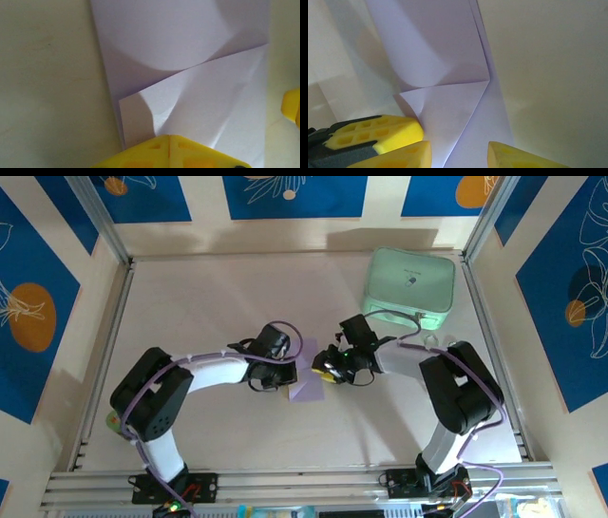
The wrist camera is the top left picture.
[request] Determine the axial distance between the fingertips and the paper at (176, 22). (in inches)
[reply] Approx. 1.0 inches
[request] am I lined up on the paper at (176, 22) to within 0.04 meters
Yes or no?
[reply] No
